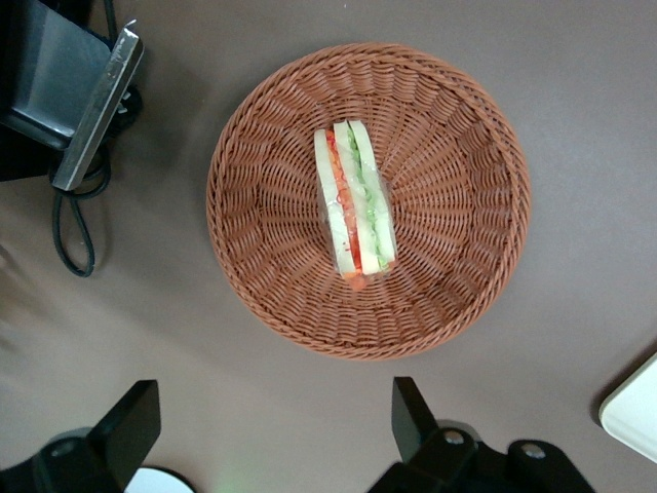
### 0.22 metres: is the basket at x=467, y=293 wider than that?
Yes

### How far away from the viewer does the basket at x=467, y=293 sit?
Approximately 386 millimetres

